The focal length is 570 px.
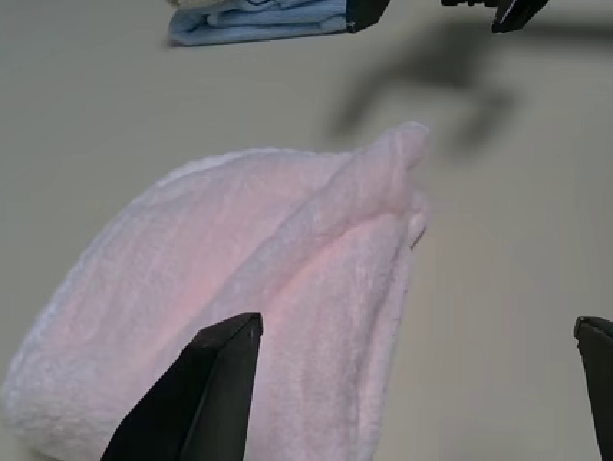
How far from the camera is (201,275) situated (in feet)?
0.725

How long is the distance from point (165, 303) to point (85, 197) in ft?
0.572

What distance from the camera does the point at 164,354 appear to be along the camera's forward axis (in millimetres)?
193

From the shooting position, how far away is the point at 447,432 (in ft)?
0.633

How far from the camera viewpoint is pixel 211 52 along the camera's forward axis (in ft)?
1.646

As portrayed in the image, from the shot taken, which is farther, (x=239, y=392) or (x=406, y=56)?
(x=406, y=56)

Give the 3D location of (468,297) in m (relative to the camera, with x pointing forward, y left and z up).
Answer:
(0.239, -0.070, -0.029)

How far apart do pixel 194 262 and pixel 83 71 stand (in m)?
0.362

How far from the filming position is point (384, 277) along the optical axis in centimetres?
22.3

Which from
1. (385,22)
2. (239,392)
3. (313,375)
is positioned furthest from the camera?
(385,22)

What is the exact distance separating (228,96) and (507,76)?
199 millimetres

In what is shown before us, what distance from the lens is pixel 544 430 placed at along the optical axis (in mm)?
186

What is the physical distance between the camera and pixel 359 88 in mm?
405

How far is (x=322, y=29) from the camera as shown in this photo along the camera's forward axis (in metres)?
0.483

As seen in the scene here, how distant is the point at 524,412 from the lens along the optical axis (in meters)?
0.192

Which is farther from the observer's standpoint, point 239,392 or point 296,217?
point 296,217

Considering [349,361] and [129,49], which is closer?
[349,361]

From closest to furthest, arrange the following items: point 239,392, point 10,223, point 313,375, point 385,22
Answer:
point 239,392, point 313,375, point 10,223, point 385,22

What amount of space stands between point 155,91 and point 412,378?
1.108 ft

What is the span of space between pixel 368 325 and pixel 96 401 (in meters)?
0.096

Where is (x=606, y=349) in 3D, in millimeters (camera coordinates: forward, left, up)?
(98, -55, -22)

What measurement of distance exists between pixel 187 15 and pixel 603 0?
344 mm

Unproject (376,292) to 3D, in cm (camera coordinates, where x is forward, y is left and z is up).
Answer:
(21.5, -2.7, -2.4)
